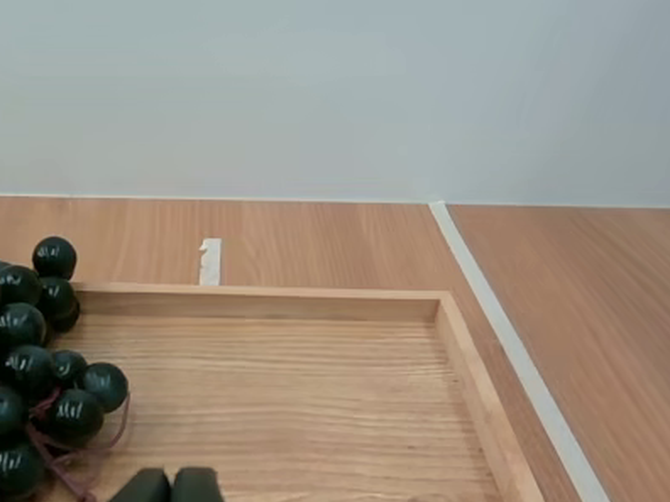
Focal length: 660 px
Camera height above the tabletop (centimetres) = 21.7
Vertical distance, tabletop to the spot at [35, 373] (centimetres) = 5.0
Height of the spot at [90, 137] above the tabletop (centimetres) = 4.5
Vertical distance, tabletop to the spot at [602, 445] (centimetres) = 0.0
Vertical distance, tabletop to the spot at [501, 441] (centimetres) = 2.2
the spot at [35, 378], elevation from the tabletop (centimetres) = 4.9
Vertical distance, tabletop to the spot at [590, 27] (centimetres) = 12.7
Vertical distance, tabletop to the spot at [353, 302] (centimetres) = 2.1
